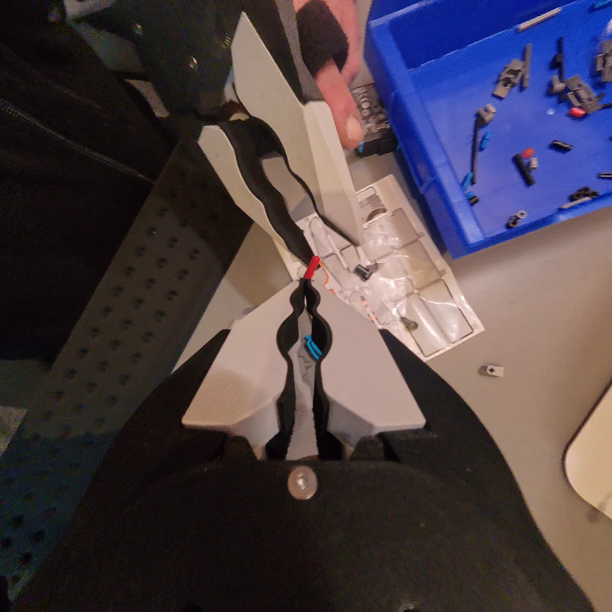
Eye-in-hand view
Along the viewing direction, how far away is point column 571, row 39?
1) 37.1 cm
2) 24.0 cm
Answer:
2
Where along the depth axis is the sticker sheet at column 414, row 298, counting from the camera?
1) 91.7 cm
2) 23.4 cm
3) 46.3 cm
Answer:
2
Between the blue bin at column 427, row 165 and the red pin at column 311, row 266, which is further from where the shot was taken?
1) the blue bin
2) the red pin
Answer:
1
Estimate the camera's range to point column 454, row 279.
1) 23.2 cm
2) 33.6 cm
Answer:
1
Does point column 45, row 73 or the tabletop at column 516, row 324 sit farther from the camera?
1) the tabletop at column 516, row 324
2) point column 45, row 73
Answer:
1
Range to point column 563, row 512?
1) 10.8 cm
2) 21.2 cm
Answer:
2
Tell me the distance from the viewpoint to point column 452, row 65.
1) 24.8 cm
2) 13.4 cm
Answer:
1
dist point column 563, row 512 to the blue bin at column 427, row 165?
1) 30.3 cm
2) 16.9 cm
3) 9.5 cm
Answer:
1
